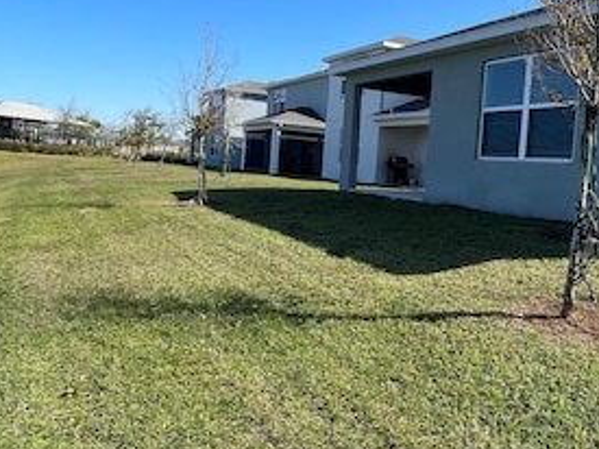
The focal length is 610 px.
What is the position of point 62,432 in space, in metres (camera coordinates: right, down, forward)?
(-1.31, 1.15, 3.59)

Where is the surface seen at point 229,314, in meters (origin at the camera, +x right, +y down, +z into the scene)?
(-0.60, 0.78, 5.53)

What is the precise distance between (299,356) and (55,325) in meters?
2.37

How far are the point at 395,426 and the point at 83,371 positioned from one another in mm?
2273

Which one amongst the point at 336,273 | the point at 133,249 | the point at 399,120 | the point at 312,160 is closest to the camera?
the point at 336,273

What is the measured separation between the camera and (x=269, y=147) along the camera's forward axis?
32.7 m

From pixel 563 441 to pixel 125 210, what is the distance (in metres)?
11.3

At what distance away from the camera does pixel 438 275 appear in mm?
6465

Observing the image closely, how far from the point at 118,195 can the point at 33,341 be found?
37.9 feet

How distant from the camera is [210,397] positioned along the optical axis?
3.90 m

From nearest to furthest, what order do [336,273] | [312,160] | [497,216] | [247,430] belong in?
[247,430] → [336,273] → [497,216] → [312,160]

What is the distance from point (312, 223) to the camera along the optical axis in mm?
10752

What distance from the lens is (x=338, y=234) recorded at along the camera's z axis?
373 inches

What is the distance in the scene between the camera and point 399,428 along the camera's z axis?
11.2ft

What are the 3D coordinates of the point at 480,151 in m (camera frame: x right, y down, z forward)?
(3.50, -1.43, 11.42)

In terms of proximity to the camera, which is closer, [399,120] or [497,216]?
[497,216]

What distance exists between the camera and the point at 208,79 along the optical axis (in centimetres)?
1478

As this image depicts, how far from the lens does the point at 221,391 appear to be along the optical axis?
3986 millimetres

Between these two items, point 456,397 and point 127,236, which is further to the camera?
point 127,236

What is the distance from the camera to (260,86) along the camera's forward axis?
1632 inches

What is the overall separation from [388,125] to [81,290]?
62.0 feet

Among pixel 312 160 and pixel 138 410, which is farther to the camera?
pixel 312 160

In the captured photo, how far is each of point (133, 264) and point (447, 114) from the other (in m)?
7.36
